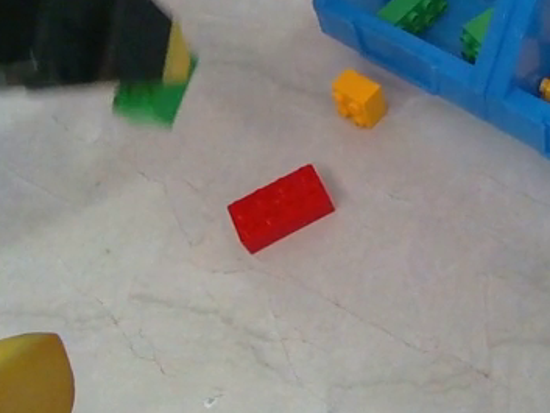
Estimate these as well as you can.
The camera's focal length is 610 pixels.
Determine if the red brick seen at (279,208) is positioned left of the end effector.
Answer: Yes
Determine the axial distance between the fingertips and the small orange brick seen at (357,95).
Answer: 32.5 centimeters
How far should the hand move laterally to line up with the small orange brick seen at (357,95)?
Answer: 0.6 centimeters left
find the forward offset of the red brick seen at (279,208) from the fingertips along the tool axis
Answer: 27.0 centimeters
